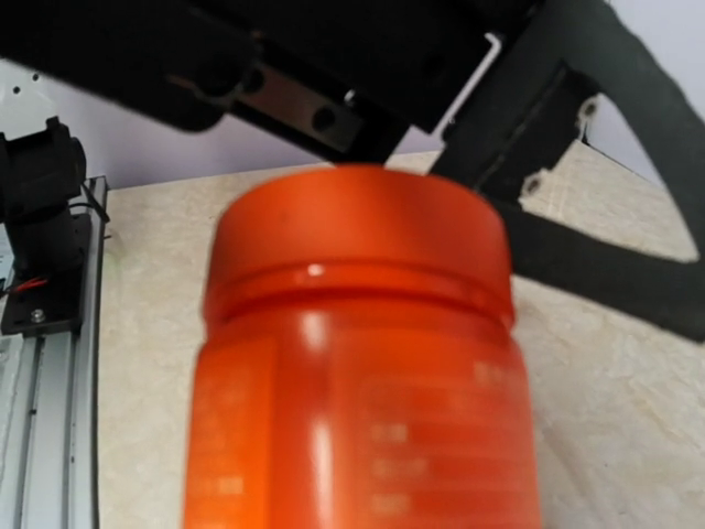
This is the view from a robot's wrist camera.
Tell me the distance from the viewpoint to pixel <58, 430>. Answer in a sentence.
From where the picture was taken, pixel <58, 430> is about 34.7 cm away.
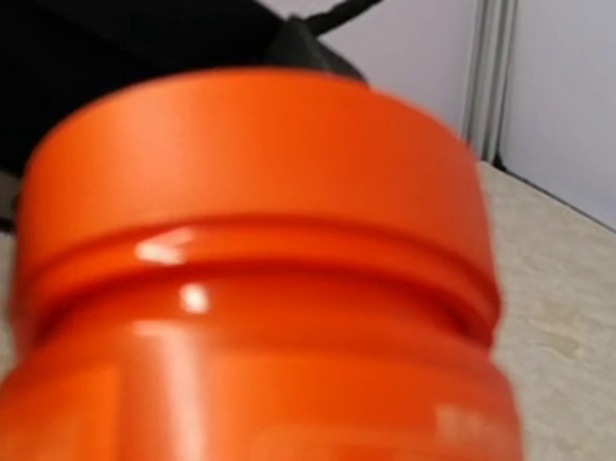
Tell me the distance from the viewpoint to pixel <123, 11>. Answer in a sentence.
From where the picture was taken, pixel <123, 11> is about 14.6 cm away.
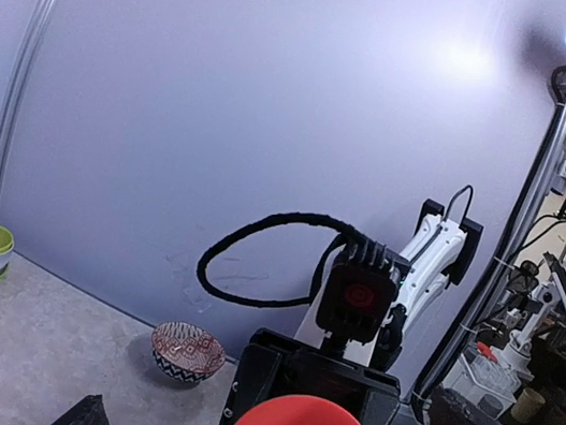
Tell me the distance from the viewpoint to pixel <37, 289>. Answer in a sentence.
From where the picture was taken, pixel <37, 289> is about 55.1 cm away.
